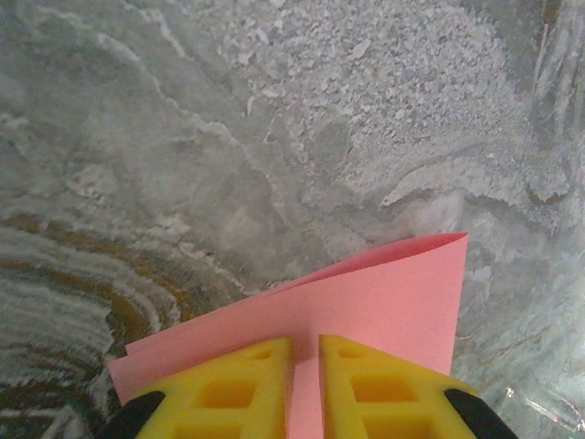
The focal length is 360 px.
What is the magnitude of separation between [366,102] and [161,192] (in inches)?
2.08

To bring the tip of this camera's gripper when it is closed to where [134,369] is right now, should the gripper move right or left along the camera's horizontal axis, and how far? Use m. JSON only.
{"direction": "left", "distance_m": 0.034}

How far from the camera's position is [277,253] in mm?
84

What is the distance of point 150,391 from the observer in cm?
6.3

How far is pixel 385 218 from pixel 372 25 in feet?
0.16

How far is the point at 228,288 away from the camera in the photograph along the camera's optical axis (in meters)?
0.08

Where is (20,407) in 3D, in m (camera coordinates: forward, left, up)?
(0.062, 0.048, -0.033)

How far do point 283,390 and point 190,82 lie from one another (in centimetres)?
5.9

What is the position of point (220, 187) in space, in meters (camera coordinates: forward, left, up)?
(0.072, 0.015, 0.006)

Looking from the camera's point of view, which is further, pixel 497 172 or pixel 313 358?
pixel 497 172

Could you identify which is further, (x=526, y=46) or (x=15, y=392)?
(x=526, y=46)

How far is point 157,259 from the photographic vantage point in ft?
0.23

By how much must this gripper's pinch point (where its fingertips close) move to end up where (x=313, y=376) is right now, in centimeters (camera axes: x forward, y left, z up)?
(0.8, -0.3, -0.9)

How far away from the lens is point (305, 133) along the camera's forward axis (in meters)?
0.08

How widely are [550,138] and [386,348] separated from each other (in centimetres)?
10.8

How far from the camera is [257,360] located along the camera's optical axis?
75 mm

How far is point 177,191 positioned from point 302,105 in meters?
0.03

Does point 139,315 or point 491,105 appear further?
point 491,105

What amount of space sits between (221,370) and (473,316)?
0.370ft

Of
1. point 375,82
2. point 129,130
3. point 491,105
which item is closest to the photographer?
point 129,130

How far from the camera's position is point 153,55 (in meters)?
0.06

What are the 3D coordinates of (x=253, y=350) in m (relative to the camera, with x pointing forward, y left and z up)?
(0.079, 0.010, -0.029)

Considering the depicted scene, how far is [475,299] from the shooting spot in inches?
5.55

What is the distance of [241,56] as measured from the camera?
6.8 centimetres

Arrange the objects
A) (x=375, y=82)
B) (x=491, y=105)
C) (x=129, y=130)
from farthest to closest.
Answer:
(x=491, y=105), (x=375, y=82), (x=129, y=130)

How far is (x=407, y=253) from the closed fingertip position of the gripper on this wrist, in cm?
4.3

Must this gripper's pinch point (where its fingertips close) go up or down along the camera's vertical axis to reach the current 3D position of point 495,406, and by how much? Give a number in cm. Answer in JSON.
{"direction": "down", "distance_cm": 6.0}
